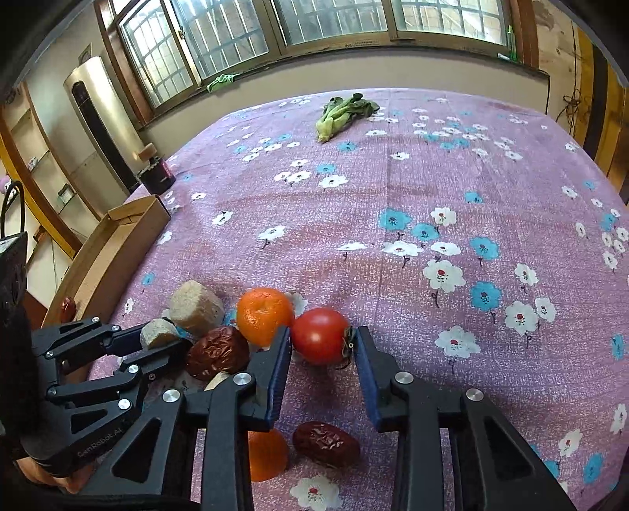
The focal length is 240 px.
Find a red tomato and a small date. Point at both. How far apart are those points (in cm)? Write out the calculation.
Red tomato: at (319, 335), depth ≈ 10.9 cm
Small date: at (326, 439), depth ≈ 8.9 cm
Offset in the image plane ≈ 4.6 cm
Depth offset = 10.9 − 8.9 = 2.0 cm
Straight-line distance = √(offset in the image plane² + depth offset²) = √(4.6² + 2.0²) = 5.0 cm
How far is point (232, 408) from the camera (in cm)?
6.2
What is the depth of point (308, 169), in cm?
25.0
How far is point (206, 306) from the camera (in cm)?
14.0
